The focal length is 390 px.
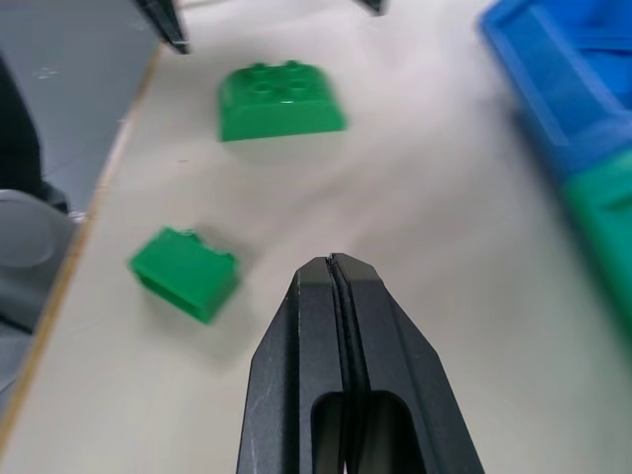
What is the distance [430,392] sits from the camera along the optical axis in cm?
6.0

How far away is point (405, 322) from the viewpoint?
0.071m

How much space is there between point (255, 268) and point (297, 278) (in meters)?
0.076

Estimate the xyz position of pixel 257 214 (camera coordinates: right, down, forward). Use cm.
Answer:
(-2.3, -0.9, 17.1)

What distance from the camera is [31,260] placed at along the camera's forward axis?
0.285 meters

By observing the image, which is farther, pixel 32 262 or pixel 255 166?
pixel 32 262

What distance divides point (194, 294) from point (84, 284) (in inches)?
2.07

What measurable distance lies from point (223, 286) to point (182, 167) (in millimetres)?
78

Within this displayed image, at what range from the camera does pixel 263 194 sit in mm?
178

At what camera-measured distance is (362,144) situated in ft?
0.651

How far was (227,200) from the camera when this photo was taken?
175 mm

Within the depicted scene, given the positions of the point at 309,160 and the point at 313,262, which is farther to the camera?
the point at 309,160

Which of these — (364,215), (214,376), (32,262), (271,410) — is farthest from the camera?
(32,262)

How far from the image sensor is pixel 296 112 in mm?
188

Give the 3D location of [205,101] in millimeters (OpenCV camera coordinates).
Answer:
(-58, -75, 217)

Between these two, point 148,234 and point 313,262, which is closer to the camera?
point 313,262

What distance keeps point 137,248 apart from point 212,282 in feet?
0.157

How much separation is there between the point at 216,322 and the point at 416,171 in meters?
0.115

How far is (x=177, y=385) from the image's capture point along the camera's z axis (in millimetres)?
129

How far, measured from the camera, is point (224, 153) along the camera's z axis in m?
0.193

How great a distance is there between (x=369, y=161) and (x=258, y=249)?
0.073 m

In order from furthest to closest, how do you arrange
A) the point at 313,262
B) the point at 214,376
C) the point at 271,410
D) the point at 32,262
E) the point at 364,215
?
the point at 32,262, the point at 364,215, the point at 214,376, the point at 313,262, the point at 271,410

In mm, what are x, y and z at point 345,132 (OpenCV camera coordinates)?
(18, -54, 204)
